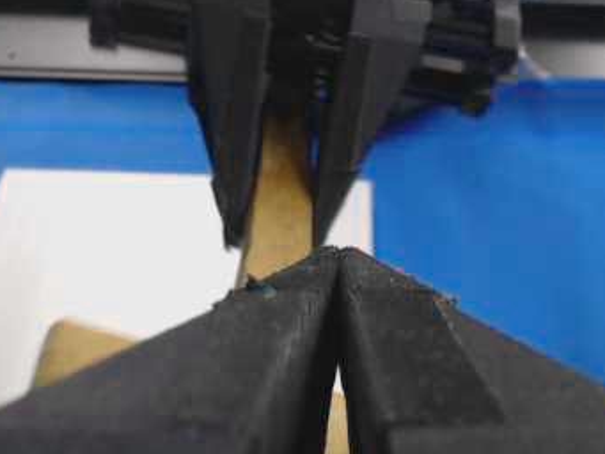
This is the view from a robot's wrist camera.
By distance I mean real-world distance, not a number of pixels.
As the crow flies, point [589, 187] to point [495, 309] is 5 inches.
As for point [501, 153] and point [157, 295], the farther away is point [501, 153].
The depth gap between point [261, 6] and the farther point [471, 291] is 10 inches.
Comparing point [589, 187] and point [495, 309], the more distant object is point [589, 187].
